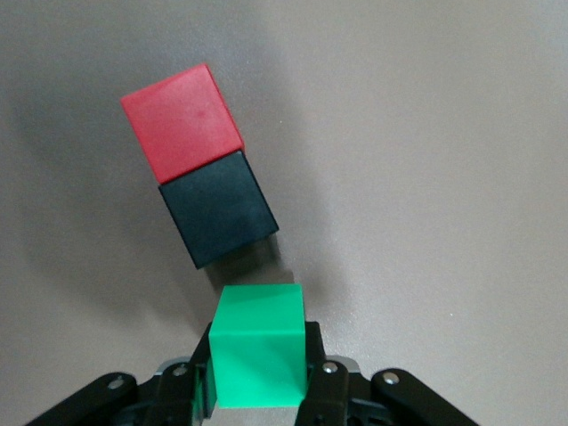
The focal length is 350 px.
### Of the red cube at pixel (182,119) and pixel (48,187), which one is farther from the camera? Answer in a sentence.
Measured from the camera, the farther of pixel (48,187) and the red cube at pixel (182,119) is pixel (48,187).

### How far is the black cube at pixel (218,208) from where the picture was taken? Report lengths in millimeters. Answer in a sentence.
The black cube at pixel (218,208) lies at roughly 127mm from the camera.

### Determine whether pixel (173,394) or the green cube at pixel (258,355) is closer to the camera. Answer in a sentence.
Of the green cube at pixel (258,355) and pixel (173,394), the one nearer the lens is pixel (173,394).

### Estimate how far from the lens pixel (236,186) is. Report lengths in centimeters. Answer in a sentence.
Seen from the camera, pixel (236,186) lies at a depth of 12.7cm.

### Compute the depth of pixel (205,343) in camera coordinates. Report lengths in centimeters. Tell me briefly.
Pixel (205,343) is at a depth of 13.6cm.

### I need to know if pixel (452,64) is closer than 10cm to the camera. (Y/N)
N

